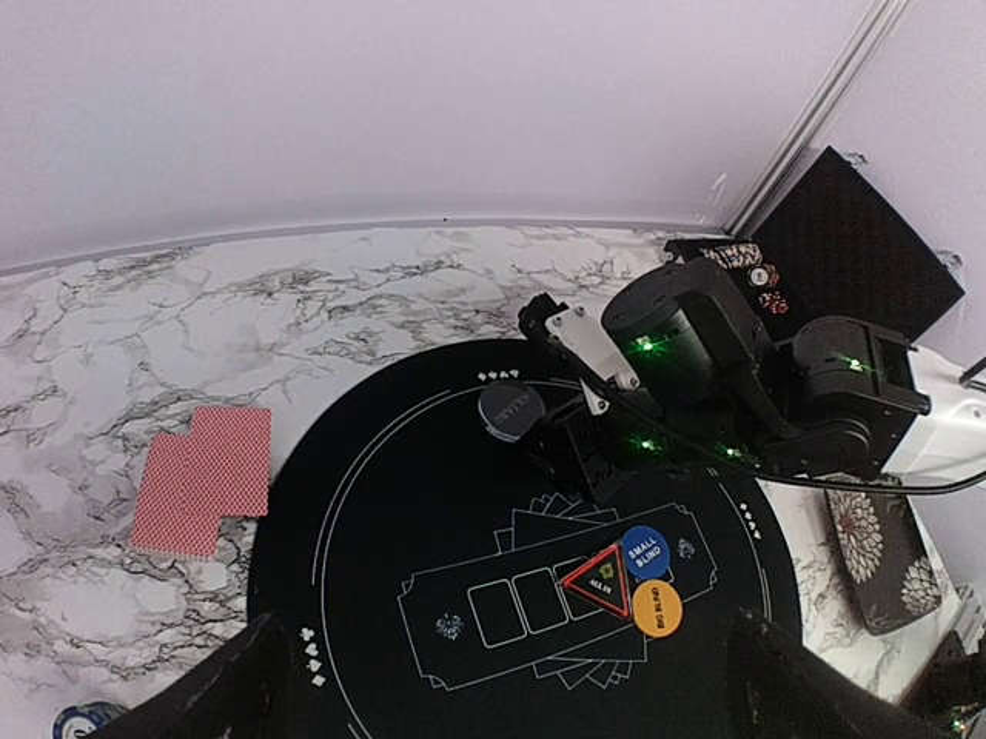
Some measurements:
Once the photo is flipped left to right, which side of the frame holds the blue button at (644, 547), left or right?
left
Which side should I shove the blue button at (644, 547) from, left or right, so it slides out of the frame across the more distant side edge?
right
